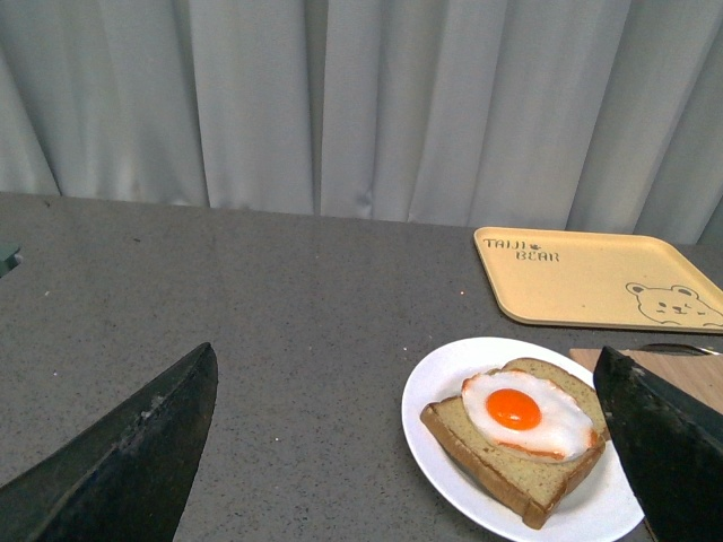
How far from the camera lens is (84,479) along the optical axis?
0.201ft

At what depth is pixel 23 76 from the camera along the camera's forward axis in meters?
0.659

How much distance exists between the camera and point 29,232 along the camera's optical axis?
0.662 m

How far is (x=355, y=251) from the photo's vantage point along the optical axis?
0.661m

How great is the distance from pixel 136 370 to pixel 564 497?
0.394m

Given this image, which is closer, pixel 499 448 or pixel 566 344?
pixel 499 448

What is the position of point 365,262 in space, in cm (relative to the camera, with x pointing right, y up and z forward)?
(0.6, 2.1, 63.4)

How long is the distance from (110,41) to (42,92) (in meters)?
0.167

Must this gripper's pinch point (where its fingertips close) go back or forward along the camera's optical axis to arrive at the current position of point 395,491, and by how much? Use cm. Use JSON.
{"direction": "forward", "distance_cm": 24.5}

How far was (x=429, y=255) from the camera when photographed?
0.660 meters

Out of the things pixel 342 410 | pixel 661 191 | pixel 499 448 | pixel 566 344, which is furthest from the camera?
pixel 661 191

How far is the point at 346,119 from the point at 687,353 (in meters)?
0.518

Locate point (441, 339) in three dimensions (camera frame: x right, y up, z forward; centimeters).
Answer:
(8.9, -6.8, 50.2)

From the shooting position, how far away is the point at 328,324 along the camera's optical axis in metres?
0.515

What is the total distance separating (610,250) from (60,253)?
0.807 m

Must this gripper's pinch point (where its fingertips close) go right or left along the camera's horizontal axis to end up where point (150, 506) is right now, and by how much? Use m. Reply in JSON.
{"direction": "left", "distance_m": 0.045}

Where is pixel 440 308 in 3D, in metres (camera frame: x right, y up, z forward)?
(0.096, -0.038, 0.552)

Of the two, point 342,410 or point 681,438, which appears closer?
point 681,438

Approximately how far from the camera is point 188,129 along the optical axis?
69.0 cm

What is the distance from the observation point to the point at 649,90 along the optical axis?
23.99 inches

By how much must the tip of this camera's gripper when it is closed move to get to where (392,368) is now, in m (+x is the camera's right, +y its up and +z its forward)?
(0.022, -0.074, 0.358)

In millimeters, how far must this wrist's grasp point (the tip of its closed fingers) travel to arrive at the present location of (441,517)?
282

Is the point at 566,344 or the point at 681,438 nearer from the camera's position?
the point at 681,438

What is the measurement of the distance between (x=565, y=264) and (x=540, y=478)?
1.343 ft

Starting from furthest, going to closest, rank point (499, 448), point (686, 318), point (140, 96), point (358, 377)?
point (140, 96), point (686, 318), point (358, 377), point (499, 448)

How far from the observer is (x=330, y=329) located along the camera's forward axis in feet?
1.663

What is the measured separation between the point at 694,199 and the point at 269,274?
65.9cm
